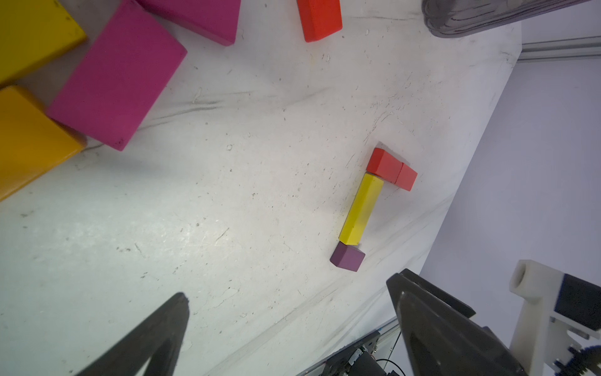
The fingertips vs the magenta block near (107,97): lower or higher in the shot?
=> lower
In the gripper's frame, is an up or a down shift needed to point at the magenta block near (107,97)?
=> up
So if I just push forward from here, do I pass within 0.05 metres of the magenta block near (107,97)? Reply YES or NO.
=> NO
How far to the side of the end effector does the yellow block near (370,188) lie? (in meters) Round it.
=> right by 0.09 metres
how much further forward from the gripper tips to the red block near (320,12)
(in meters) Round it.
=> 0.12 metres
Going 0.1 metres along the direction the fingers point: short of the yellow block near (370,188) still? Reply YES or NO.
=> YES
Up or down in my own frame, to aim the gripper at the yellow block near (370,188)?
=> down
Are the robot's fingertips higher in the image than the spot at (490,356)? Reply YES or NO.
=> YES
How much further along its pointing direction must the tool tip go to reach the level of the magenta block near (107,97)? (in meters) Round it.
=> 0.04 metres
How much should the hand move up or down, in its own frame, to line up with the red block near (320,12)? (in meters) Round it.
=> up by 0.12 metres
